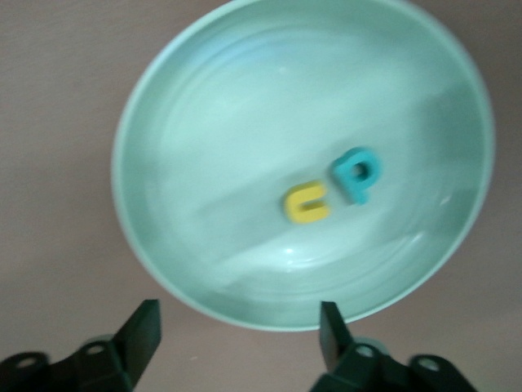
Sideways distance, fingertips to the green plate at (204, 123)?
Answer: 21 mm to the left
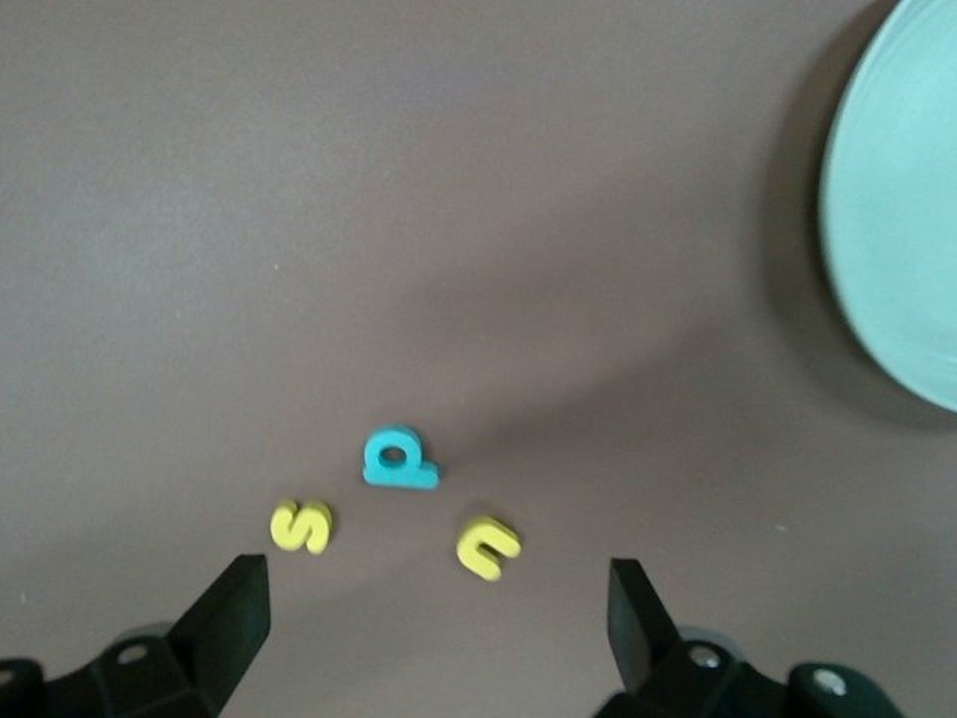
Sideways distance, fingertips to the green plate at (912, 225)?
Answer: 192 mm to the right
